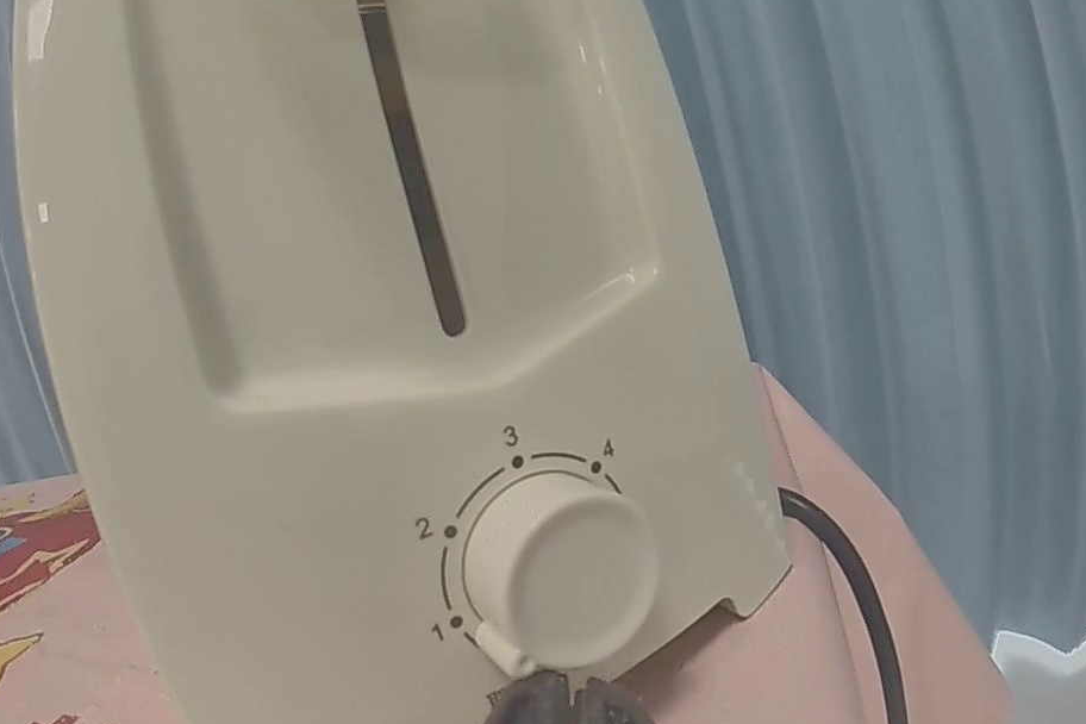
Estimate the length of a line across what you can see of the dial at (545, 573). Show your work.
True span ≈ 3.0 cm
Endpoints: (461, 573), (659, 573)
Span in the image = 659 − 461 = 198 px
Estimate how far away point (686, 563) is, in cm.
11.6
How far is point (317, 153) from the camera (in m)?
0.086
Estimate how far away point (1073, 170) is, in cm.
64.4
